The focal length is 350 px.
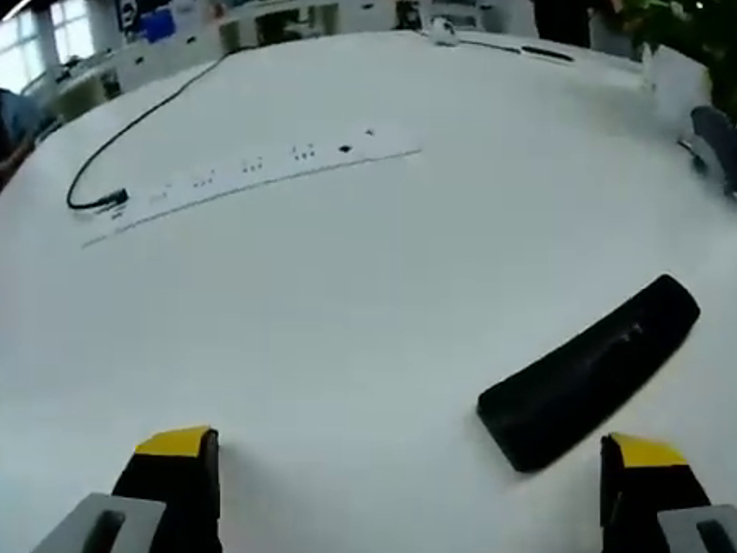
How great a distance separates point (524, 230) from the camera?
208mm

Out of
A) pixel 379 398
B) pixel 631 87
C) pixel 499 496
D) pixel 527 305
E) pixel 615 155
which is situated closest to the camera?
pixel 499 496

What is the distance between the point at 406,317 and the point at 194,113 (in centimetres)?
40.5

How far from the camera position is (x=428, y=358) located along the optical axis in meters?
0.16

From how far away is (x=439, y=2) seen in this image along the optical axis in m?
1.75

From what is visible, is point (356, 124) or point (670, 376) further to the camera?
point (356, 124)

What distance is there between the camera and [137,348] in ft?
0.54

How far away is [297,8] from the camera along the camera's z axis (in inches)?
71.00

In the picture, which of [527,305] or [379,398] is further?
[527,305]

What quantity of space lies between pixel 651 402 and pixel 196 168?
1.251 ft

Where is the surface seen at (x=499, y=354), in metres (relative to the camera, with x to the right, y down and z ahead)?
(0.062, 0.038, 0.155)

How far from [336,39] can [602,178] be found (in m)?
0.63

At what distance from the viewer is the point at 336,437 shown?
13.6 centimetres

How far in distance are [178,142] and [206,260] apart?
0.21m

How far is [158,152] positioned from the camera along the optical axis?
317mm

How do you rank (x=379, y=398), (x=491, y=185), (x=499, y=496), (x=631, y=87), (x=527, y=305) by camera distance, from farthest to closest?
(x=631, y=87)
(x=491, y=185)
(x=527, y=305)
(x=379, y=398)
(x=499, y=496)

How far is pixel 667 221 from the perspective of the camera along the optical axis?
210 mm

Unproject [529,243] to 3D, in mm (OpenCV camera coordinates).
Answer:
(101, -20, 200)

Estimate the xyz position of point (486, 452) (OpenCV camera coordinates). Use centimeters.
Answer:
(4.7, 7.5, 12.6)

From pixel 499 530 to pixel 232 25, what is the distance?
8.835 ft

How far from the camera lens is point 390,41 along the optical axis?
0.58 m

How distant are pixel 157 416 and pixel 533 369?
0.598 ft

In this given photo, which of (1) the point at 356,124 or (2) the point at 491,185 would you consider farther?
(1) the point at 356,124
